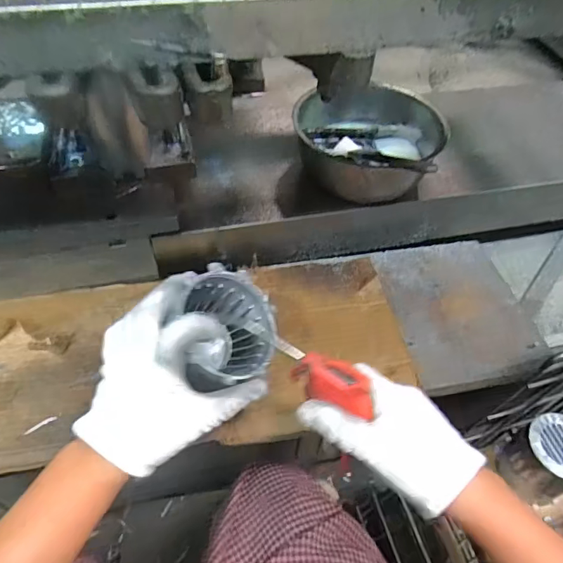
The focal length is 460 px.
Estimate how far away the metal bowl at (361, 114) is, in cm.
60.4
